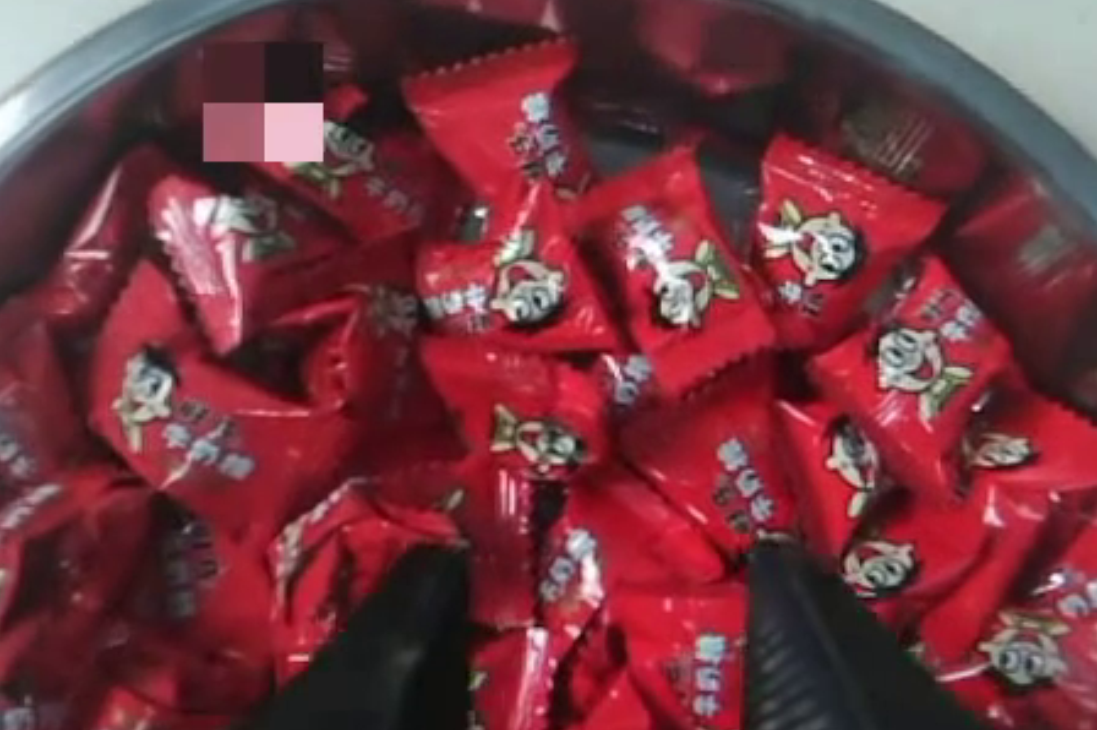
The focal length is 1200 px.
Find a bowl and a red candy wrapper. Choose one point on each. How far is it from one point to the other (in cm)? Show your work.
Bowl: pixel (728, 40), depth ≈ 19.7 cm
Red candy wrapper: pixel (836, 224), depth ≈ 19.6 cm
Difference in the image plane ≈ 3.5 cm
Depth difference = 19.7 - 19.6 = 0.1 cm
Distance = √(difference in the image plane² + depth difference²) = √(3.5² + 0.1²) = 3.5 cm
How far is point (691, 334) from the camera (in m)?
0.187
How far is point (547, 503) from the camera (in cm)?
19.7
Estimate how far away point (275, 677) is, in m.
0.182
